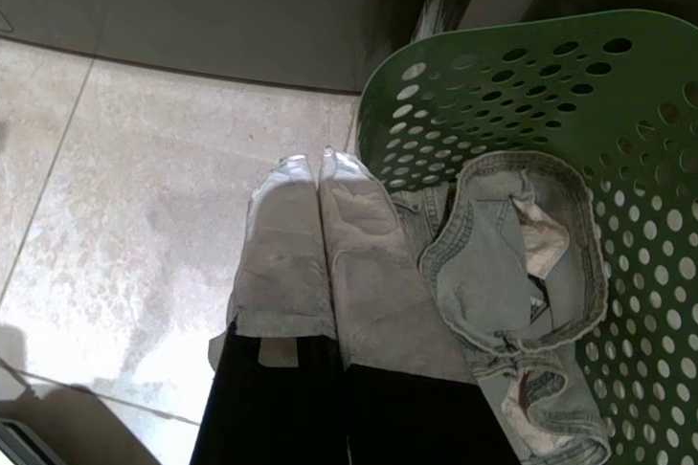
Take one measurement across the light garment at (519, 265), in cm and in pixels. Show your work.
Physical size ≈ 31.3 cm
Endpoints: (472, 160), (606, 459)
Apparent size = √((606 - 472)² + (459 - 160)²) = 328 px
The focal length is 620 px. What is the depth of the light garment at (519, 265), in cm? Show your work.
Distance = focal length × physical size / apparent size = 620 × 31.3 / 328 = 59.2 cm
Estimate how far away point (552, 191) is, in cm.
63.0
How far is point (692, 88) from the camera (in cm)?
44.5
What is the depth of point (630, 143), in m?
0.525
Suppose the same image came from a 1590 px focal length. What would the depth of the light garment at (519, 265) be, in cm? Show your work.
Distance = focal length × physical size / apparent size = 1590 × 31.3 / 328 = 151.7 cm
